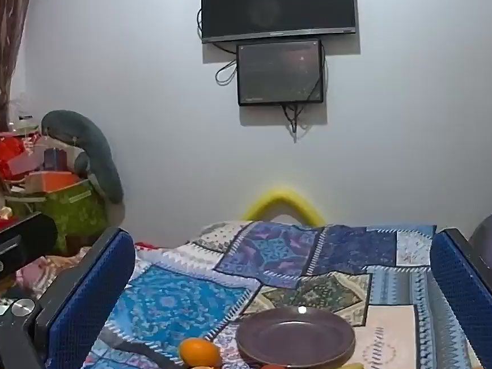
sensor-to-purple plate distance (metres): 0.52
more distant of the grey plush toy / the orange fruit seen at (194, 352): grey plush toy
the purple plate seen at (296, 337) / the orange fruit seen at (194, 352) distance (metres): 0.18
